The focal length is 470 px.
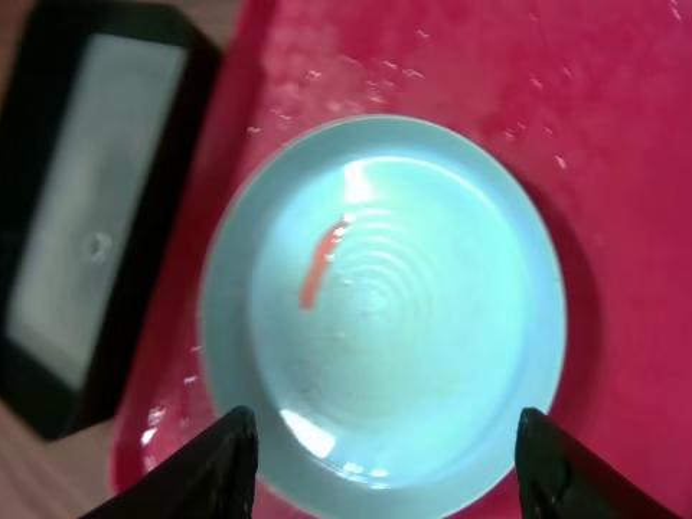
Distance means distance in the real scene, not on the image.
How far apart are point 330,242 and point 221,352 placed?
0.09m

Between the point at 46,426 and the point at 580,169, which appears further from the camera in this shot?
the point at 46,426

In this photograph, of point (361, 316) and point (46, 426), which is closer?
point (361, 316)

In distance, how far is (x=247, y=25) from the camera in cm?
28.1

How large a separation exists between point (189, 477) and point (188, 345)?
23.7 centimetres

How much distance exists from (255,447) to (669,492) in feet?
0.52

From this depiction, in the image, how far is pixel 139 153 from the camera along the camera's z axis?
33.5 cm

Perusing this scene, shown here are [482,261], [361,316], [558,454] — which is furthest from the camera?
[361,316]

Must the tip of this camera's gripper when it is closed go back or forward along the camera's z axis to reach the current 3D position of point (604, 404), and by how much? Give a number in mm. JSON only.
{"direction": "forward", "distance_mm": 80}

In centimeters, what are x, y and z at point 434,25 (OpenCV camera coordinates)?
(4.4, -11.7, 22.9)

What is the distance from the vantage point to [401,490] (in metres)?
0.21

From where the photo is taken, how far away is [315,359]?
0.24m

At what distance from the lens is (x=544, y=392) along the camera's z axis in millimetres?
174

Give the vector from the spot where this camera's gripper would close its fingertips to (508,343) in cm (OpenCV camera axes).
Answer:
(6.0, 0.1, 9.8)

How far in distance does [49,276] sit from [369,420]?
0.940 feet

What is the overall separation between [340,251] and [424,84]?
0.09 meters

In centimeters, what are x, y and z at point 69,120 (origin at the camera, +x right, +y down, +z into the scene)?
(-21.4, -10.9, 38.2)

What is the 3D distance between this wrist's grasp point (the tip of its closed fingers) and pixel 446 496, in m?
0.12

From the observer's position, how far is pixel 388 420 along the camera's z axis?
8.57 inches

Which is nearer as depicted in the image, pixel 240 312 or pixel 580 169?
pixel 580 169

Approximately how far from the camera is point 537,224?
0.583ft

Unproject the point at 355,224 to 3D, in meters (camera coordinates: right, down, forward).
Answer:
(0.005, -0.018, 0.238)

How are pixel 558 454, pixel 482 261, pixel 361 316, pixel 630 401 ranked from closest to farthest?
pixel 558 454
pixel 630 401
pixel 482 261
pixel 361 316

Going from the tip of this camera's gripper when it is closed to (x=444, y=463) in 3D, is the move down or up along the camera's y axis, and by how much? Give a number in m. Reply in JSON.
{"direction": "down", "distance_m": 0.054}

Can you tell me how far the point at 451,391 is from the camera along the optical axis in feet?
0.67

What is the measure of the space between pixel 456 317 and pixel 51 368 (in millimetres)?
312

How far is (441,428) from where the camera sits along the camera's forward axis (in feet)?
0.67
